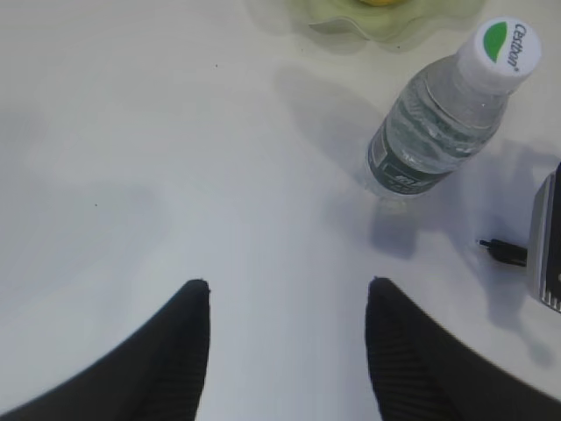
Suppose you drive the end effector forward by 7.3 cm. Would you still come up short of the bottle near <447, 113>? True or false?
true
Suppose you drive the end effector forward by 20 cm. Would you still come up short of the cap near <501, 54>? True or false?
false
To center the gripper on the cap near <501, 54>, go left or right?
right
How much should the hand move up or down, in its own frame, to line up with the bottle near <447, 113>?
3.2 cm up
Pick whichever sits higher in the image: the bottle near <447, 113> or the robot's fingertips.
the bottle near <447, 113>
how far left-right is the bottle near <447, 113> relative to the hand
8.4 cm right
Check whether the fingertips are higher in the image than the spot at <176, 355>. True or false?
true
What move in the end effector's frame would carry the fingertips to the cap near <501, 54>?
9.3 cm right, 6.2 cm up, 9.9 cm forward
